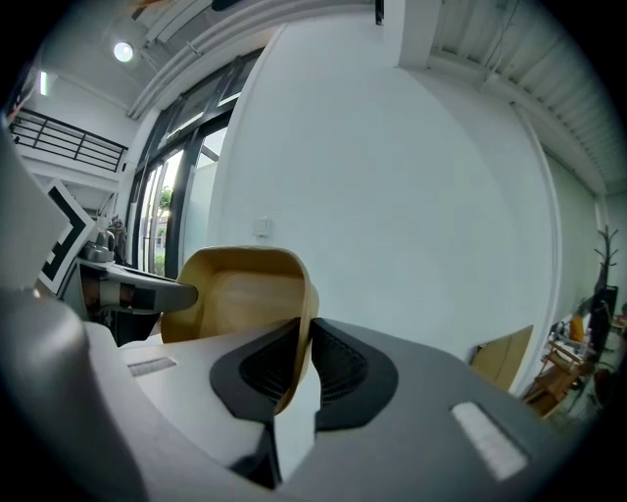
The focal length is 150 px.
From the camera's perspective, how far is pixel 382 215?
537 millimetres

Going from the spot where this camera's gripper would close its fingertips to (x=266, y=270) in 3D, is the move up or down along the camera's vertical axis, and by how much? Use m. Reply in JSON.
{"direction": "up", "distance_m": 0.031}

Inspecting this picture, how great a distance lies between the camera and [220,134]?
4.125ft

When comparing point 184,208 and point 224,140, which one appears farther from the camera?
point 184,208

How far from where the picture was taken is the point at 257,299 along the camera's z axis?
0.463 feet

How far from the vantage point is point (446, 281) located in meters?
0.46

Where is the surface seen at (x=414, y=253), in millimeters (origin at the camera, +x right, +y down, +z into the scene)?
(390, 22, 502)

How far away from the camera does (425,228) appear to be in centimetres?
49.5

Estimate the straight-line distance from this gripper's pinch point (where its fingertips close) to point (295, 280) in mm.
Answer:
39

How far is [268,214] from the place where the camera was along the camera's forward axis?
65.0 centimetres

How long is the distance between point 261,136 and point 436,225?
95.0cm

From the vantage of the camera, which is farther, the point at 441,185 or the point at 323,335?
the point at 441,185

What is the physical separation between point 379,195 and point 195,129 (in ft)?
7.14

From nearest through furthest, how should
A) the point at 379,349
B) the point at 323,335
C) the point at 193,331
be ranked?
1. the point at 379,349
2. the point at 323,335
3. the point at 193,331

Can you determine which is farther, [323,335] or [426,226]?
[426,226]

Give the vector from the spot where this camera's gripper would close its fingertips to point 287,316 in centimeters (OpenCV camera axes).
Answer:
(-1.7, 1.2, 2.5)

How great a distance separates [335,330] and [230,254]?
131 mm

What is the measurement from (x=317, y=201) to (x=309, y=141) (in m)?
0.31

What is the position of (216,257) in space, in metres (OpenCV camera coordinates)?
(-0.112, 0.011, 0.154)

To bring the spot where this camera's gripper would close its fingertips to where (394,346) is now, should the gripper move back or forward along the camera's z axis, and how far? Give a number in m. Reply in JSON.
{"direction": "back", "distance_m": 0.044}

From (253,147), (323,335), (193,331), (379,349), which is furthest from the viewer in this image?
(253,147)

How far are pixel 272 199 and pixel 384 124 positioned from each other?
641 millimetres

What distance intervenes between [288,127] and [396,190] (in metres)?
0.62

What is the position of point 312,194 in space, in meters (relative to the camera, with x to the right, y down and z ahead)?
(-0.003, -0.225, 0.605)

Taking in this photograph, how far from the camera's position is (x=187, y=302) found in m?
0.14

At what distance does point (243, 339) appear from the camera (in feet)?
0.23

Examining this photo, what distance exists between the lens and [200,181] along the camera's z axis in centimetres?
124.0
